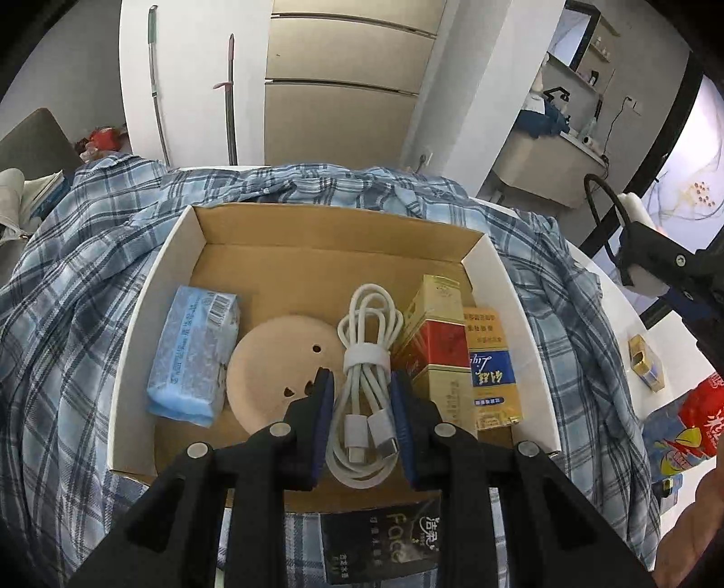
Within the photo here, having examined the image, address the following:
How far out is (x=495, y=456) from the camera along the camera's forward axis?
67 millimetres

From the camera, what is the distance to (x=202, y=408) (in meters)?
0.116

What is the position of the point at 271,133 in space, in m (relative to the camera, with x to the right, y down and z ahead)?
(-0.319, -0.607, 0.809)

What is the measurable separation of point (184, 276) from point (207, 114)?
1462 mm

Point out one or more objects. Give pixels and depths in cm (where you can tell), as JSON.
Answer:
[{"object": "coiled white USB cable", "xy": [368, 362]}, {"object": "round beige disc", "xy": [271, 362], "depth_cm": 14.3}, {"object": "black tissue pack", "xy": [380, 543], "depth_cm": 9.7}, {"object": "open cardboard box", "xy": [150, 289], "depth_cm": 12.5}, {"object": "blue tissue pack", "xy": [195, 353], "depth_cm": 12.7}]

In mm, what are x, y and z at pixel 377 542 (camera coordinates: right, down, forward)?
(7, 114, 97)

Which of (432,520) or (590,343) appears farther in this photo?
(590,343)

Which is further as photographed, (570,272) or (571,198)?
(571,198)

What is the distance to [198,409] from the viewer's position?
0.116 metres

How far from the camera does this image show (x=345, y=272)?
0.684ft

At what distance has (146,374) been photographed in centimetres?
11.4

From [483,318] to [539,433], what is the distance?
0.091m

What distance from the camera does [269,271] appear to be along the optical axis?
0.195 meters

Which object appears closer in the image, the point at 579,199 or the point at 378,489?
the point at 378,489

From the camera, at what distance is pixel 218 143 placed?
1.190 metres

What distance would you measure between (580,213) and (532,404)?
6.684 feet

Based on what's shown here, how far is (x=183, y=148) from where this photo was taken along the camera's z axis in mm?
1145

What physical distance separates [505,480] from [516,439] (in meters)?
0.117
